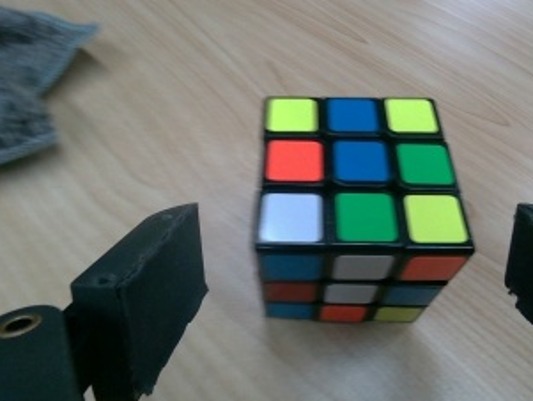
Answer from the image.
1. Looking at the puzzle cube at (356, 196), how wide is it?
5.1 centimeters, roughly.
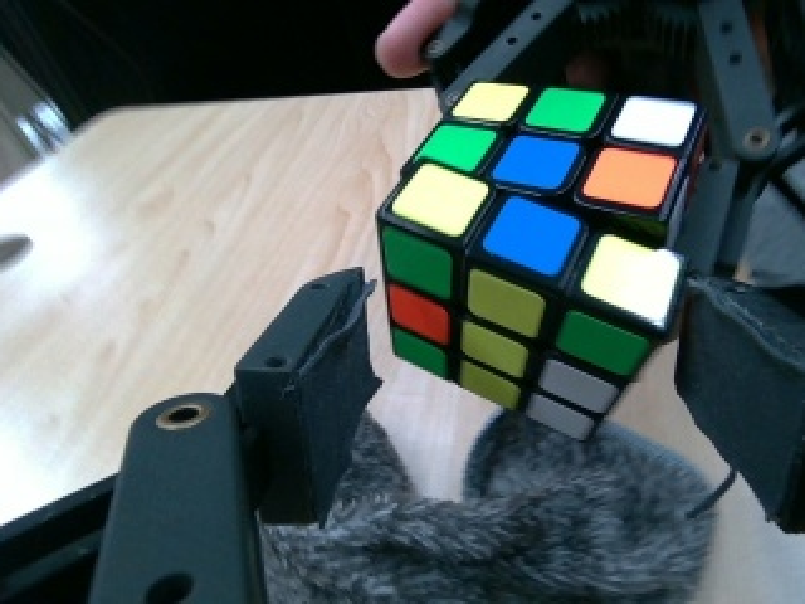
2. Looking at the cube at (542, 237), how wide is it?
5.9 centimeters, roughly.
